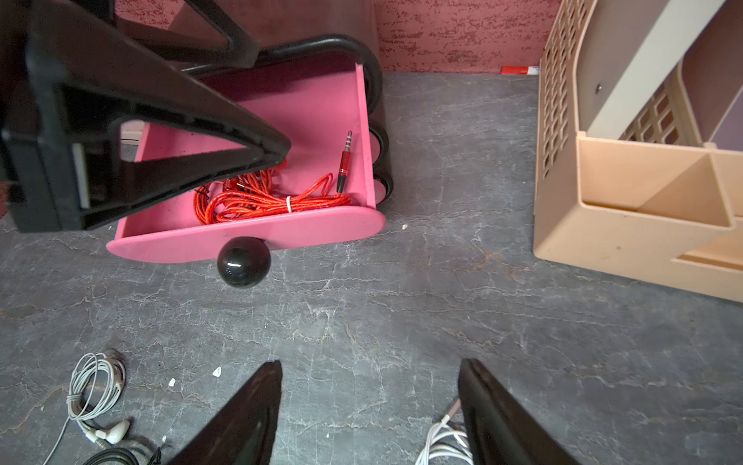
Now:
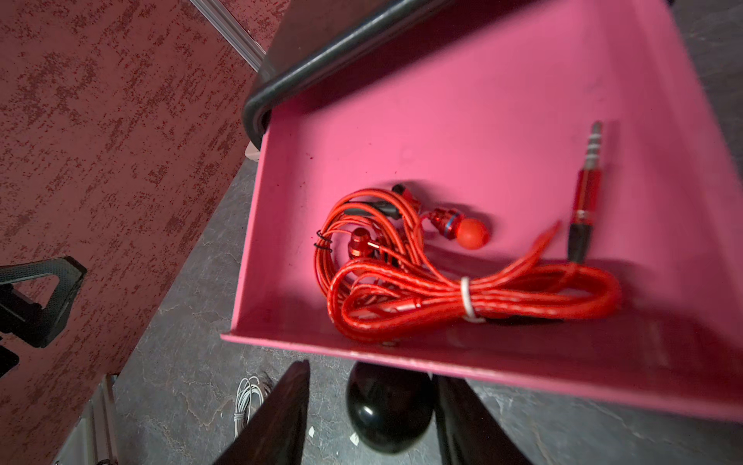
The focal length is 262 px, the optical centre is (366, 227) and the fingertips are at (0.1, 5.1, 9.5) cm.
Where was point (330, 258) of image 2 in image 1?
[206, 198]
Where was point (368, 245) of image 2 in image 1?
[239, 187]
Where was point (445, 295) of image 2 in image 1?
[278, 205]
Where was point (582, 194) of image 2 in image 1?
[343, 162]
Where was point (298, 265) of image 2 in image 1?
[176, 210]
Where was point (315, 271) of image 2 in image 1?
[197, 209]
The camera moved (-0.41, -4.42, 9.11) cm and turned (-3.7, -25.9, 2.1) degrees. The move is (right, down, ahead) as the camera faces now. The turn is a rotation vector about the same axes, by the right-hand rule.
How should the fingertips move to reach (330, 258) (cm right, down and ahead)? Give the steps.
In image 1: (206, 198)
Lens distortion: small, but non-square pixels can throw off triangulation
Estimated depth ≈ 14.0 cm
Right of the camera = (x - centre x) · depth / focal length = (330 - 366) · 14.0 / 262 = -1.9 cm
Down from the camera = (y - centre y) · depth / focal length = (258 - 227) · 14.0 / 262 = 1.7 cm
Offset = (right, down, depth) - fingertips = (-1.9, 1.7, 14.0) - (0.1, 5.1, 9.5) = (-2.0, -3.4, 4.5) cm
Would the fingertips close on that exact spot? no
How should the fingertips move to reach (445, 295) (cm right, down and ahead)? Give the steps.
In image 1: (278, 205)
Lens distortion: small
Corrected for the turn = (278, 205) rotated by (3.7, 25.9, -2.1) degrees = (399, 190)
Shift in y = 190 - 295 = -105 px
Pixels from centre = 190 - 227 = -37 px
Depth = (focal length · move down - pixels from centre · move ahead) / shift = (262 · (-4.42) - (-37) · 9.11) / (-105) = (-1158.04 - (-337.07)) / (-105) = -820.97 / (-105) = 7.8 cm
Right of the camera = (x - centre x) · depth / focal length = (445 - 366) · 7.8 / 262 = 2.4 cm
Down from the camera = (y - centre y) · depth / focal length = (295 - 227) · 7.8 / 262 = 2.0 cm
Offset = (right, down, depth) - fingertips = (2.4, 2.0, 7.8) - (0.1, 5.1, 9.5) = (2.3, -3.1, -1.7) cm
Would the fingertips close on that exact spot? no
